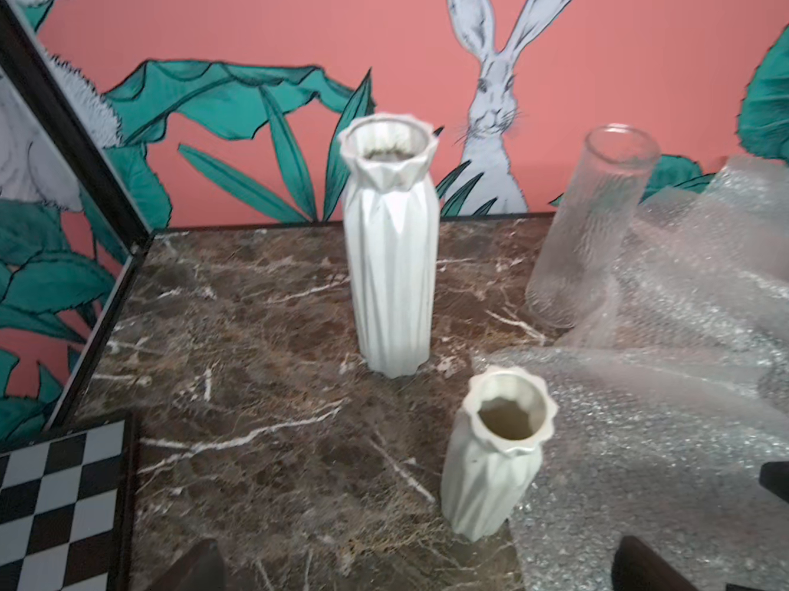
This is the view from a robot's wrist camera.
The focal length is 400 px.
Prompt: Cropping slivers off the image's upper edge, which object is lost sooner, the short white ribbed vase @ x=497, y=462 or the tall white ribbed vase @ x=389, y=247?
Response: The tall white ribbed vase.

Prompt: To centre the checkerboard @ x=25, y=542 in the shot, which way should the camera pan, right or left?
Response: Left.

